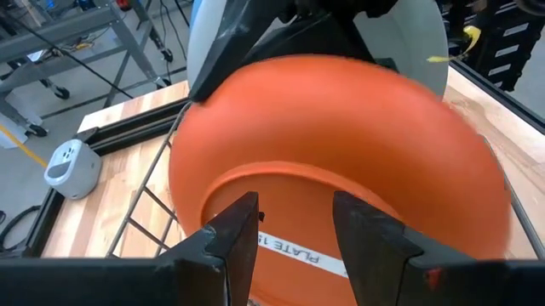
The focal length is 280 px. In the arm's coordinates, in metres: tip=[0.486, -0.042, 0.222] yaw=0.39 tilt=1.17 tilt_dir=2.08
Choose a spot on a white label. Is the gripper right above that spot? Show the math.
White label: at (305, 252)
Where the gripper would land: (314, 241)
Offset right in the picture ≈ -0.007 m
Offset up in the picture ≈ 0.002 m
Picture right, in the arm's axes = (cos(yaw), sin(yaw)) = (cos(0.39), sin(0.39)) = (0.925, 0.380)
Picture up, in the arm's axes = (-sin(yaw), cos(yaw)) = (-0.380, 0.925)
Move = offset right * picture right + offset up * picture up = -0.007 * (0.925, 0.380) + 0.002 * (-0.380, 0.925) = (-0.007, -0.001) m
New position = tip + move = (0.486, -0.042) + (-0.007, -0.001) = (0.479, -0.043) m
Distance to move = sqrt((-0.007)^2 + (-0.001)^2) = 0.007 m
Lined up (within 0.02 m)? 0.007 < 0.02, so yes
